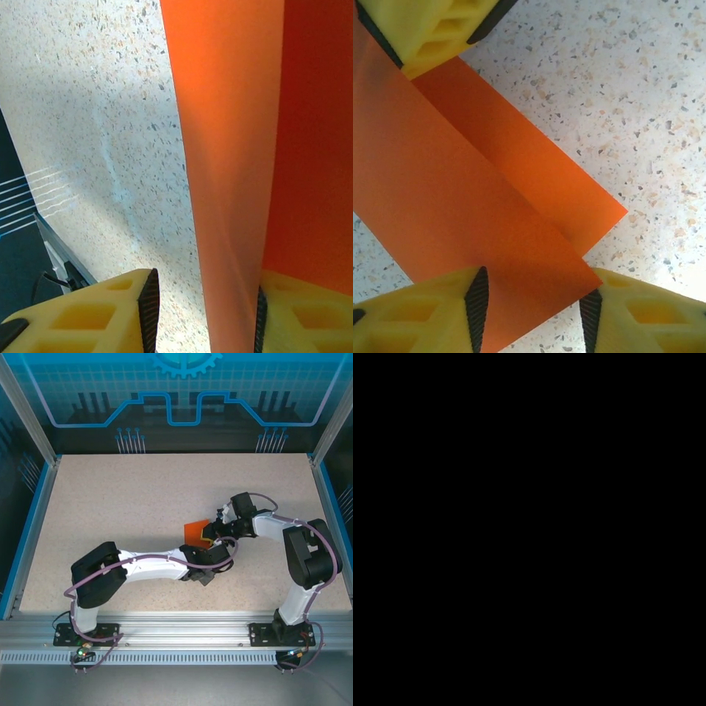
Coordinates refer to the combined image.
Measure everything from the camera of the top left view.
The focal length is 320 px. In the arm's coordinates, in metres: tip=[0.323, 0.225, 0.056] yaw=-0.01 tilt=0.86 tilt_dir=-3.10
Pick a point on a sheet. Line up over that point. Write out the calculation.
Sheet: at (328, 127)
Where the gripper would land: (286, 224)
Gap right in the picture ~ 0.008 m
Gap up in the picture ~ 0.039 m
Picture right, in the arm's axes = (cos(yaw), sin(yaw)) = (cos(-0.01), sin(-0.01)) = (1.000, -0.010)
Picture up, in the arm's axes = (-sin(yaw), cos(yaw)) = (0.010, 1.000)
Move = gap right * picture right + gap up * picture up = 0.008 * (1.000, -0.010) + 0.039 * (0.010, 1.000) = (0.008, 0.039) m
New position = tip + move = (0.323, 0.225) + (0.008, 0.039) = (0.331, 0.264) m
Distance to move = sqrt(0.008**2 + 0.039**2) = 0.040 m
Lined up already (within 0.02 m)? 0.040 >= 0.02, so no
